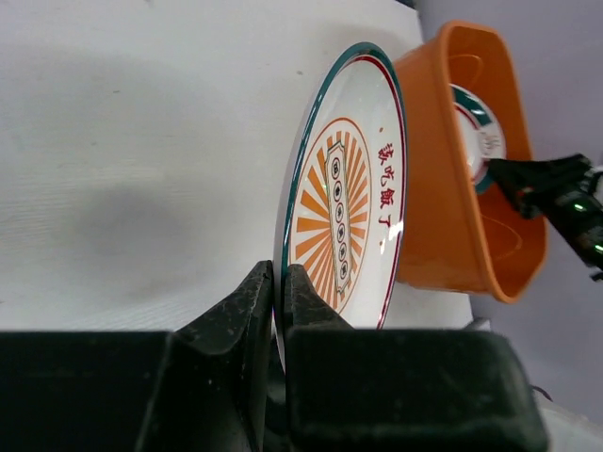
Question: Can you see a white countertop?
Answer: yes

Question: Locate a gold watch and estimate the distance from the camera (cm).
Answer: not in this picture

